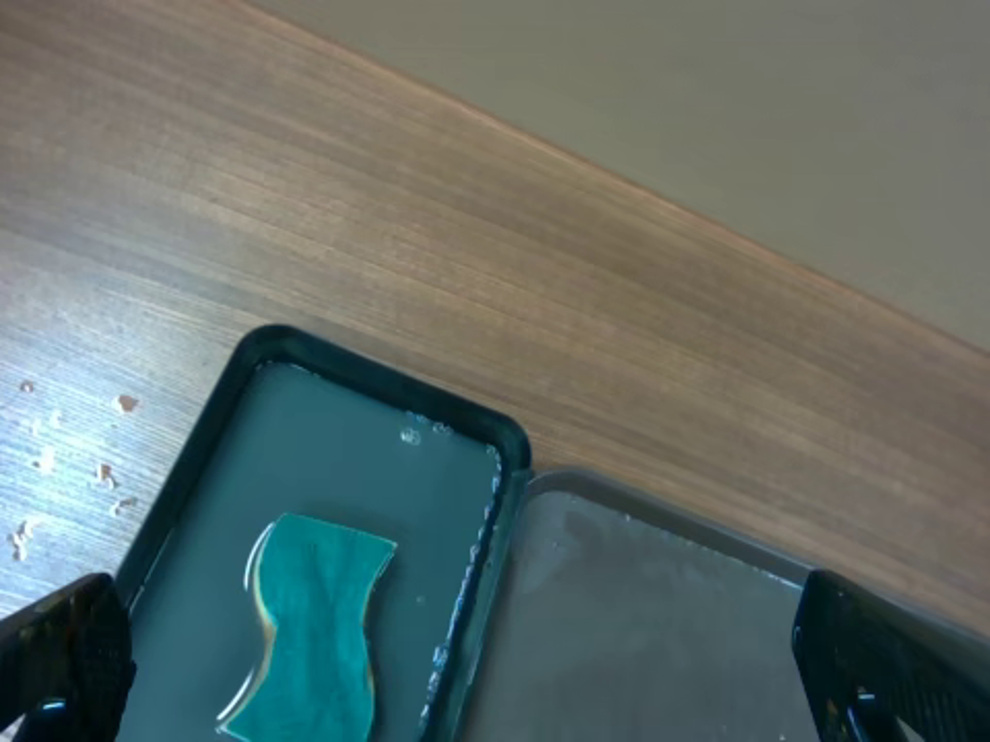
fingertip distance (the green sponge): 28.8 centimetres
